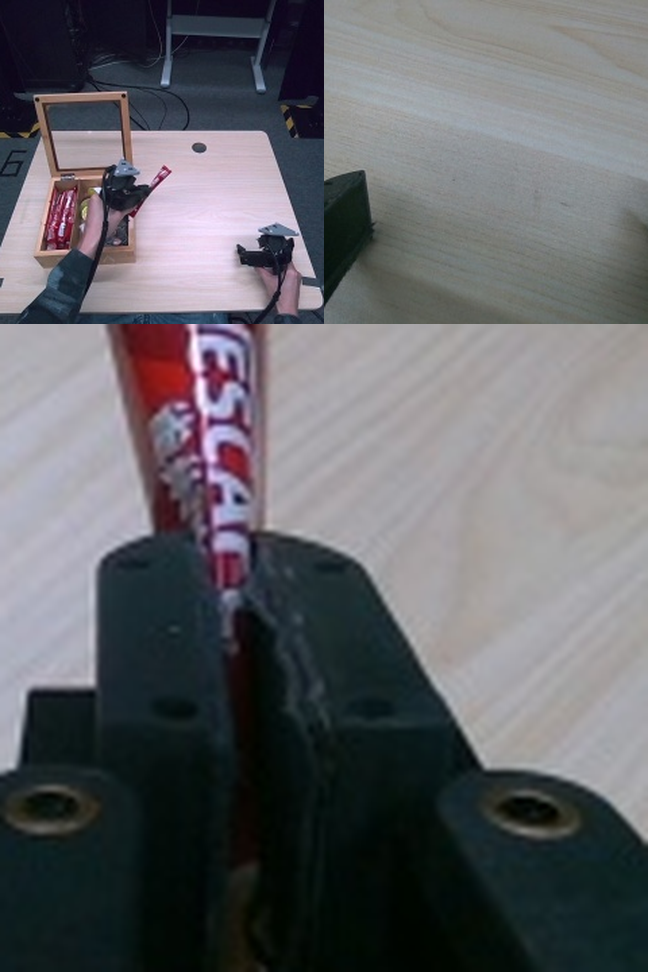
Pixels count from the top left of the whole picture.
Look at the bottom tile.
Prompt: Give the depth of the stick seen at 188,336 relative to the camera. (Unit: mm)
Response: About 105 millimetres.

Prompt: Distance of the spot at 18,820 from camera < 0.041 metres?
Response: No.

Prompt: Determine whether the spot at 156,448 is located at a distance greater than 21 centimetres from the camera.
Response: No.

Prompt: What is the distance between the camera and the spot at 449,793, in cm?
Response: About 7.6 centimetres.

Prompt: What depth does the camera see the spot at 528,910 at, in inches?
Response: About 2.6 inches.

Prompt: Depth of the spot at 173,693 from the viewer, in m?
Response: About 0.080 metres.

